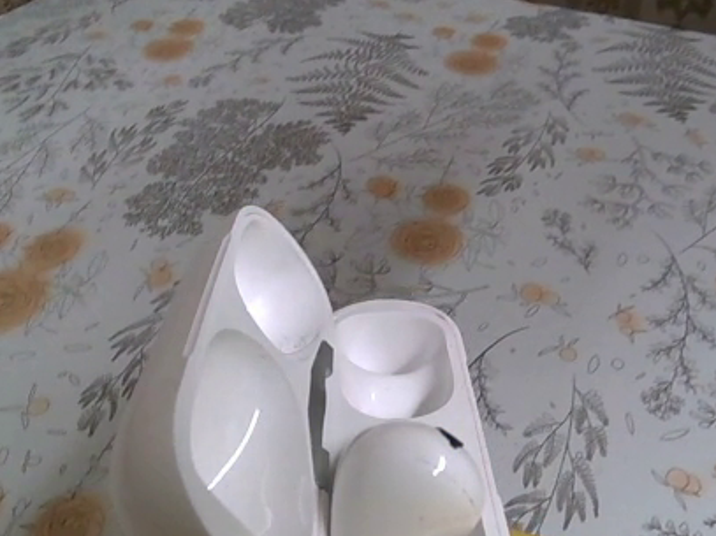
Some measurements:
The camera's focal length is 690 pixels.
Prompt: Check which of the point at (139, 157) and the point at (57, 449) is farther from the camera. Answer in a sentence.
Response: Of the point at (139, 157) and the point at (57, 449), the one with the larger depth is the point at (139, 157).

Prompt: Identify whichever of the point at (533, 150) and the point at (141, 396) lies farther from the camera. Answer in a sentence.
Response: Of the pair the point at (533, 150) and the point at (141, 396), the one farther out is the point at (533, 150).

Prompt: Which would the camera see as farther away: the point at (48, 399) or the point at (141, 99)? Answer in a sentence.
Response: Comparing the point at (48, 399) with the point at (141, 99), the object at greater depth is the point at (141, 99).

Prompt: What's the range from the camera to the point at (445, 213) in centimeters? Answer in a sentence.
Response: The camera is separated from the point at (445, 213) by 39.5 cm.

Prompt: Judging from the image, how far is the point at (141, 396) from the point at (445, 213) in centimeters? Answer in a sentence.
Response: The distance separating the point at (141, 396) and the point at (445, 213) is roughly 34.2 cm.

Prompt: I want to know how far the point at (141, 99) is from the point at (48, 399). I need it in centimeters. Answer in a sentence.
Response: Measured in 3D, the distance from the point at (141, 99) to the point at (48, 399) is 26.6 cm.

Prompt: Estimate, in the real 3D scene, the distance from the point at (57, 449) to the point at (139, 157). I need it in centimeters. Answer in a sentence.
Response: The Euclidean distance from the point at (57, 449) to the point at (139, 157) measures 21.8 cm.

